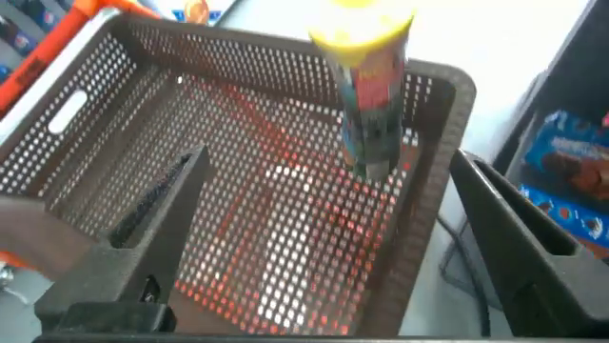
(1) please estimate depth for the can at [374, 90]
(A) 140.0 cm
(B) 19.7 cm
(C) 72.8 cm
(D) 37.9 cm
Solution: (B)
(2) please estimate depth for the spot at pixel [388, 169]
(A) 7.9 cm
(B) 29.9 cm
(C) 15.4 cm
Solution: (B)
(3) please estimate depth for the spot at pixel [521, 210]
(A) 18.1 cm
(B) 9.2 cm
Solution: (B)
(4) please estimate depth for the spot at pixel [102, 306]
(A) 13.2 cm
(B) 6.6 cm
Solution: (B)
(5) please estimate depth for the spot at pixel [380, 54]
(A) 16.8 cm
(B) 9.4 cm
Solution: (A)
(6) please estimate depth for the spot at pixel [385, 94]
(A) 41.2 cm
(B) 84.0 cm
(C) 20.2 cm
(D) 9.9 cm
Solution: (C)
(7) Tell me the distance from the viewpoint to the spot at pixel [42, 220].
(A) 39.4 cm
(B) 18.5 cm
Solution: (A)
